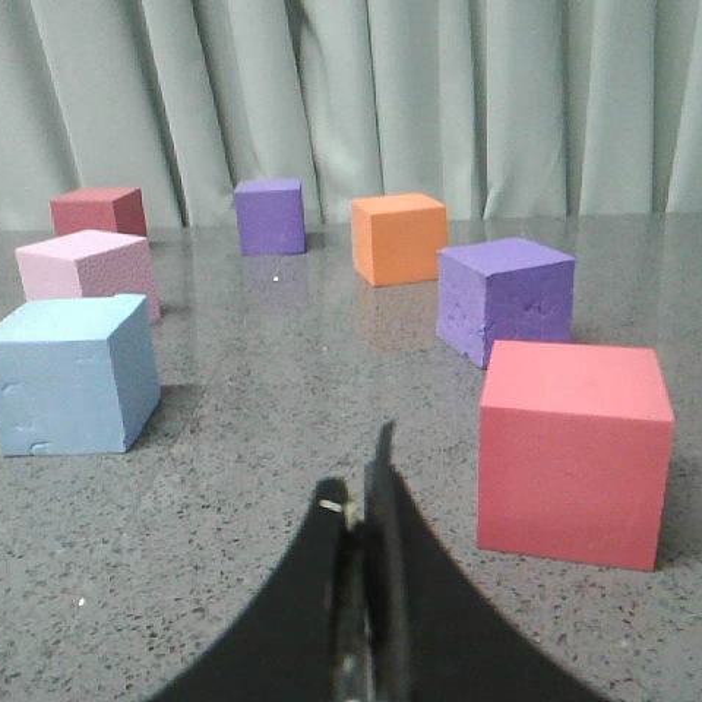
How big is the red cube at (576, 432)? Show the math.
True size ≈ 8.0 cm
Endpoints: (569, 559), (581, 346)
Apparent size = √((581 − 569)² + (559 − 346)²) = 213 px
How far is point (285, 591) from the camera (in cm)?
8.0
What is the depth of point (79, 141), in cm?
74.8
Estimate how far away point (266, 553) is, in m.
0.270
